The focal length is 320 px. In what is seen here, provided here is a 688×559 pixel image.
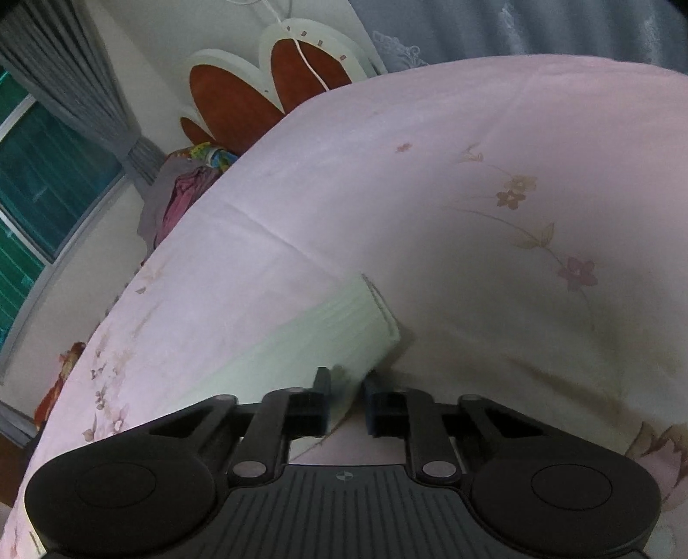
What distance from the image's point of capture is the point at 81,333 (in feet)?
4.801

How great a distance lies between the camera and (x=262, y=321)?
0.239 meters

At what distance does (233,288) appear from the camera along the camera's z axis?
294mm

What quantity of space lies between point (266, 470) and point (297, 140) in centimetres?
49.1

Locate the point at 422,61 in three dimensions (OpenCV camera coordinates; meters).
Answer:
(0.141, -0.399, 0.475)

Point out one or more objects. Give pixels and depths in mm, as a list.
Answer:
- sheet (474, 171): 221 mm

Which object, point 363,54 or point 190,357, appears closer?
point 190,357

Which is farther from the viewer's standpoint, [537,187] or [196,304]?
[196,304]

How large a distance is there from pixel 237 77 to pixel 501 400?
1.156 m

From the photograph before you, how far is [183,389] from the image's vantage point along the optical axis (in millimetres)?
239

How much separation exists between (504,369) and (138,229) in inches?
70.64

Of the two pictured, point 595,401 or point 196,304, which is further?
point 196,304

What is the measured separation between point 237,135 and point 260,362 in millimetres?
1287

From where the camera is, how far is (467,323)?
152 mm

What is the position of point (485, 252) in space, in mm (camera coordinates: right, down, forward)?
(81, -16, 172)

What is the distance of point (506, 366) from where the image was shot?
0.128m

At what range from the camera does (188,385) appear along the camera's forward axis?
0.238 metres

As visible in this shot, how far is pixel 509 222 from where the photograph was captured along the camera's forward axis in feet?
0.577
